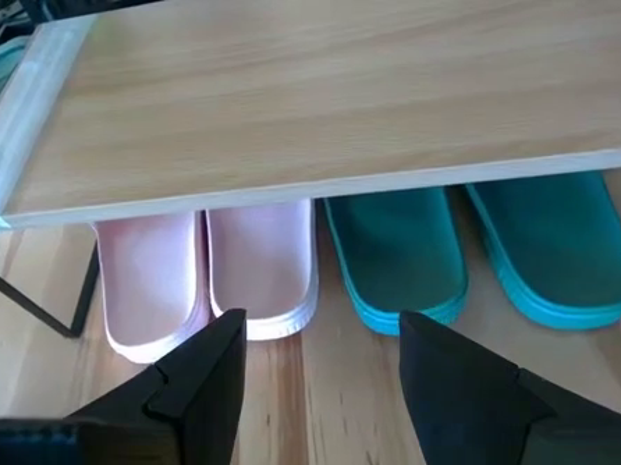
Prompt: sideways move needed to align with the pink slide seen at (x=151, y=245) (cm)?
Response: 12.3 to the left

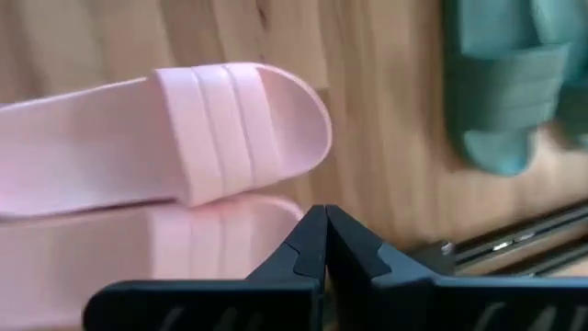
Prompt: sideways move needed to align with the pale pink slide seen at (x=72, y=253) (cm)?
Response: 17.9 to the left

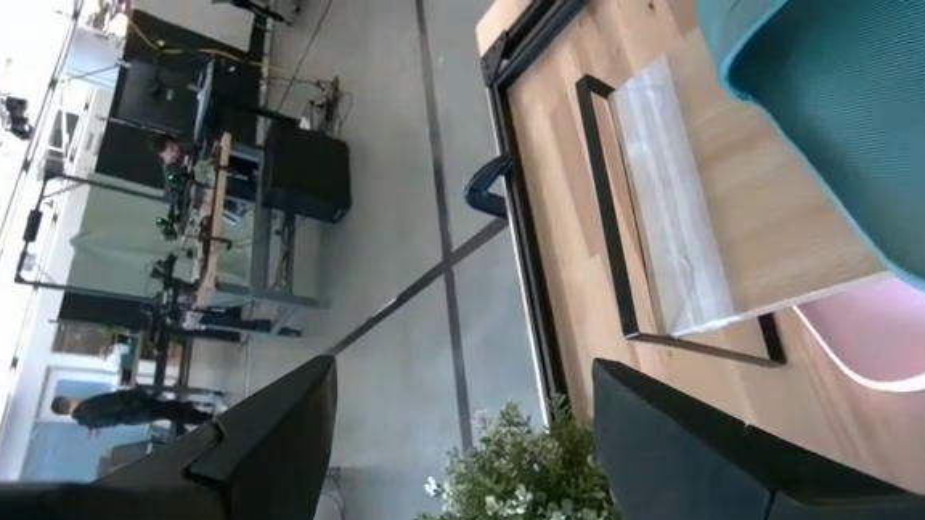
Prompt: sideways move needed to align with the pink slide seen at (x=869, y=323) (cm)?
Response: 28.0 to the right

